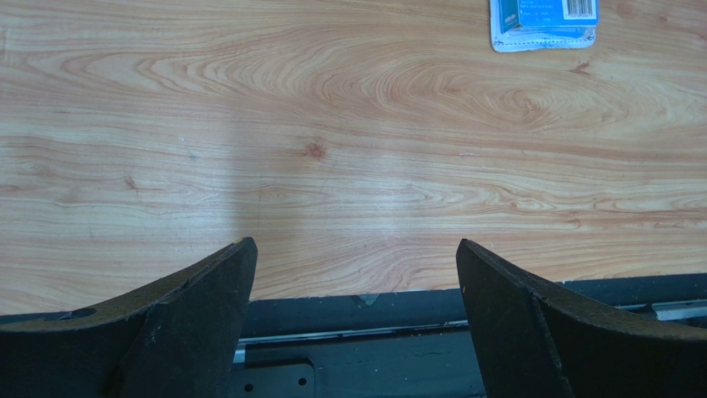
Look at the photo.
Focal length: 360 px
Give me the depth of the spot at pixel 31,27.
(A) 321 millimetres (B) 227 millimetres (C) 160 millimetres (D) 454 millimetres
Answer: B
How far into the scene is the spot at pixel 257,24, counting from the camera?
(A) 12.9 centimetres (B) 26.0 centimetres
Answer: B
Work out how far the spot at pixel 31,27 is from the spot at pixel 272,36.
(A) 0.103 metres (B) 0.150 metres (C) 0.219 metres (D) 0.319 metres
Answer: B
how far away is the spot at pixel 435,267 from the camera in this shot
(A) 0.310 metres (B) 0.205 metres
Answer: A
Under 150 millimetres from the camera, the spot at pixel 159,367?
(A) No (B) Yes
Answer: B
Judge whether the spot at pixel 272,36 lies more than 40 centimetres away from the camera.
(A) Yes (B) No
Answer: B
